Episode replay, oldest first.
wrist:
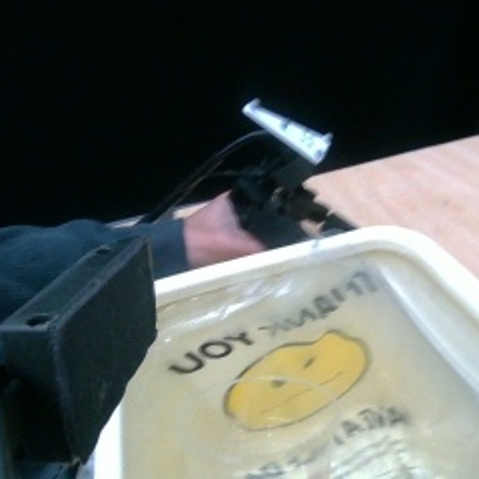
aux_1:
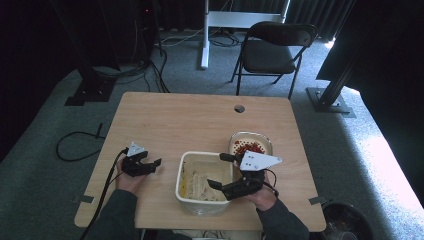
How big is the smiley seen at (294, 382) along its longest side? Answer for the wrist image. Approx. 8.9 centimeters.
